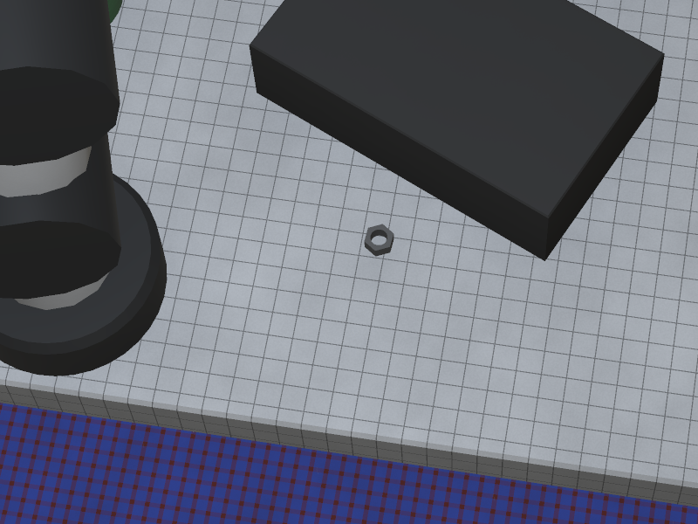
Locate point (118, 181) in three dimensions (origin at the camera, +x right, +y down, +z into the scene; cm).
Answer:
(-11.0, -3.9, 111.0)

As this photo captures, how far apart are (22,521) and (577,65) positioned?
1.052 meters

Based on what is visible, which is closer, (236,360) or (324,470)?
(236,360)

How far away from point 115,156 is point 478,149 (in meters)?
0.187

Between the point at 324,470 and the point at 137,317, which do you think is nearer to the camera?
the point at 137,317

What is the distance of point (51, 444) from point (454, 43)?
1.028m

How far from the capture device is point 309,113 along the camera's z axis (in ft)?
3.755

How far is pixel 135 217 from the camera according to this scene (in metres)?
1.100

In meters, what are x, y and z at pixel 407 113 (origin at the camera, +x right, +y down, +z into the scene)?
(0.028, -0.070, 1.101)

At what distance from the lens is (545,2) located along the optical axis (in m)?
1.123

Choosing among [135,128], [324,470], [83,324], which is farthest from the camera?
[324,470]

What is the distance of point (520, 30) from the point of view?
43.97 inches

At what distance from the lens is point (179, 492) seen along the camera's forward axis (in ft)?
6.672

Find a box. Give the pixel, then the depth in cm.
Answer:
(468,98), 110.3 cm

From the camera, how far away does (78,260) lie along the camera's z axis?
101.1 centimetres

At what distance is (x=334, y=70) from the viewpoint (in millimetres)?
1112

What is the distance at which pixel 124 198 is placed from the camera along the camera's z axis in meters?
1.104

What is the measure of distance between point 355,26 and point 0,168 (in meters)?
0.235
